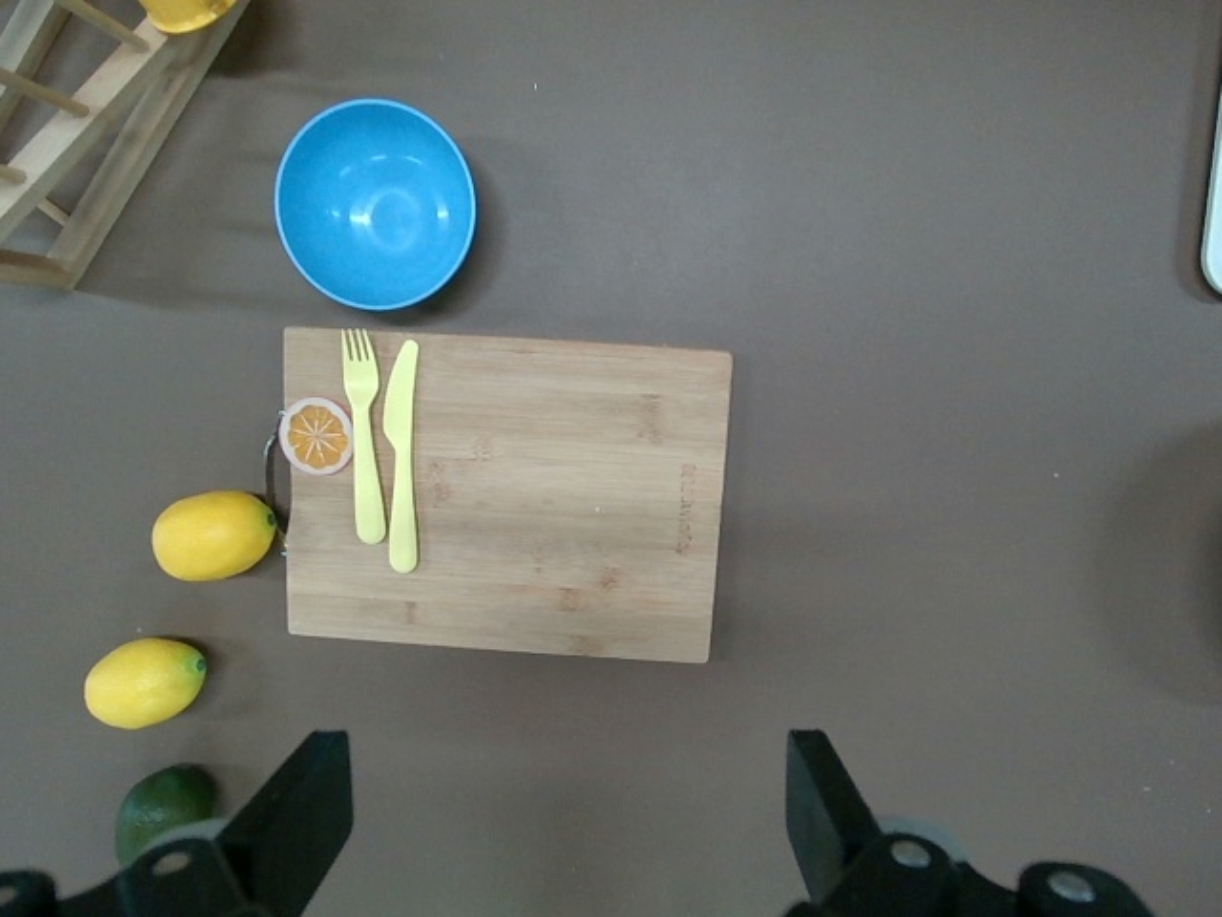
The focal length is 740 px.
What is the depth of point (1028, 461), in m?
0.550
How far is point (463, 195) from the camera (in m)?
0.501
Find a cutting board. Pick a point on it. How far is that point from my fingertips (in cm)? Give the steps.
Where the fingertips would meet: at (570, 746), depth ~ 16.4 cm
Cutting board: at (554, 497), depth ~ 55.1 cm
Forward = object depth - fingertip depth = 55.1 - 16.4 = 38.7 cm
Right of the fingertips ~ -3.6 cm
Down from the fingertips ~ -3.9 cm
Distance = sqrt(forward**2 + right**2 + down**2) = sqrt(38.7**2 + (-3.6)**2 + (-3.9)**2) = 39.1 cm
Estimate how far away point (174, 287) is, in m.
0.550
